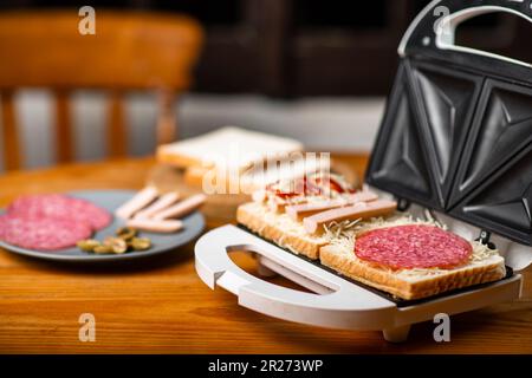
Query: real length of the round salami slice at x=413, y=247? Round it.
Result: 3 inches
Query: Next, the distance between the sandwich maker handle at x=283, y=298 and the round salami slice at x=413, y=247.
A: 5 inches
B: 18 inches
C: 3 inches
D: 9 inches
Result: A
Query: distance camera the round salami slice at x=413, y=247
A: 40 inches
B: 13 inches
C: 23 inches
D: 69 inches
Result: A
